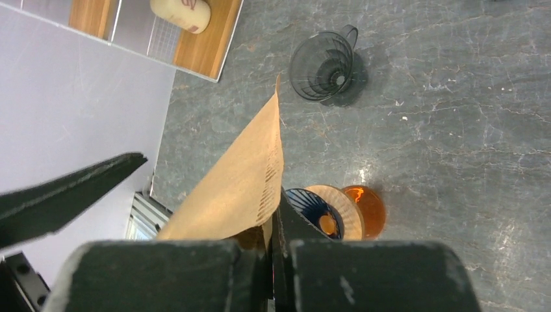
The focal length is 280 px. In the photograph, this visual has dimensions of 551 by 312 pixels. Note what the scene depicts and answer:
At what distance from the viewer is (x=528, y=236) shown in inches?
12.91

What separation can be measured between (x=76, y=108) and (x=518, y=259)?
0.849 m

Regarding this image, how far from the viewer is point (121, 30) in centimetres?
64.8

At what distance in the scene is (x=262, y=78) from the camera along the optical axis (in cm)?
57.9

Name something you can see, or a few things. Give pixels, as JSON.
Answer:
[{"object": "flat coffee filter", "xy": [250, 175]}]

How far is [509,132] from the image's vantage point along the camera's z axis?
34.3 cm

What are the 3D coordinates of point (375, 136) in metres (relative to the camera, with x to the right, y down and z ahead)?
(0.159, -0.032, 0.437)

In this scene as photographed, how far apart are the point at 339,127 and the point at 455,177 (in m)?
0.185

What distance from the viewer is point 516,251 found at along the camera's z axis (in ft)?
1.094

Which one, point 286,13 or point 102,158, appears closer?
point 286,13

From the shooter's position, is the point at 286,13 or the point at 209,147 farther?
the point at 209,147

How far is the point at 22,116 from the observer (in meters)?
0.578

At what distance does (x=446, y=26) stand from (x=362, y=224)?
1.002 ft

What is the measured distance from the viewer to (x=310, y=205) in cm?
33.5

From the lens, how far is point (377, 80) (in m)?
0.440

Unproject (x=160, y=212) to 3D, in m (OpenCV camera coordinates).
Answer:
(-0.311, 0.152, 0.763)

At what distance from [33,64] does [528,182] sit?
0.856 meters

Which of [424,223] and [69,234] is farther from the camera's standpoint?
[69,234]
